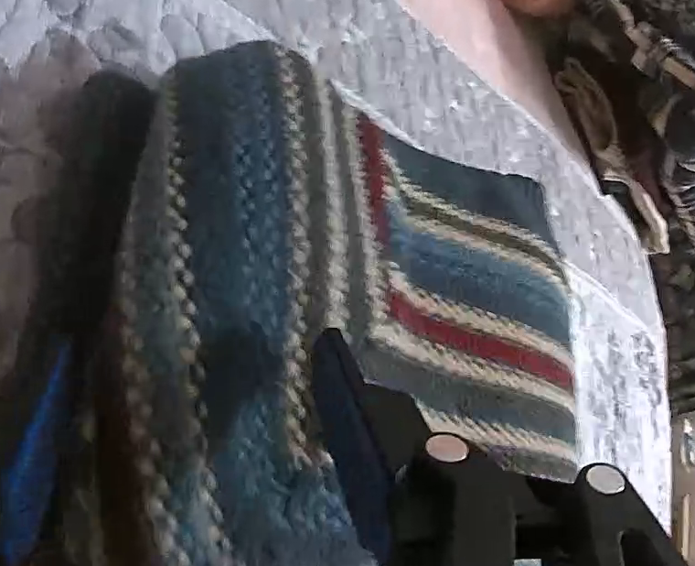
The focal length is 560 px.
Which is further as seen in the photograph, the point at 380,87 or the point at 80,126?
the point at 380,87

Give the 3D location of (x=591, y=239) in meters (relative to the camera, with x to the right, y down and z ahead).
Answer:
(0.282, -0.038, 0.600)

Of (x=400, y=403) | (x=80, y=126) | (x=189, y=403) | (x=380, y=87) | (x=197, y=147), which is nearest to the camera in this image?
(x=400, y=403)

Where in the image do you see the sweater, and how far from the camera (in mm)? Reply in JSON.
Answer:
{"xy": [241, 306], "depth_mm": 137}

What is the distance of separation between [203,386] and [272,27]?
8.63 inches

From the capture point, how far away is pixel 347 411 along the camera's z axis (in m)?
0.103

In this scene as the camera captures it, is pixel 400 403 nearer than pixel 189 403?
Yes

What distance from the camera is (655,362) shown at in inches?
30.15

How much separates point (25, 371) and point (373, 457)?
11.6 centimetres

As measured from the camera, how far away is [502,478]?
0.263 ft

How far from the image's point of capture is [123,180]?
0.619ft

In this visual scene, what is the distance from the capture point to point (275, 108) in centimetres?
17.2

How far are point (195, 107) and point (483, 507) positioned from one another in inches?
5.32

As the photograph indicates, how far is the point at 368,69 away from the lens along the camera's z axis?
1.109 feet

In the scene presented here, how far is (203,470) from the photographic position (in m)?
0.116

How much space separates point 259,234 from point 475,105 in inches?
14.45

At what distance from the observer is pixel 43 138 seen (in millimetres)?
168

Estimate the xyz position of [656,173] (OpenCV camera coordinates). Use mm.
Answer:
(472, -136, 739)
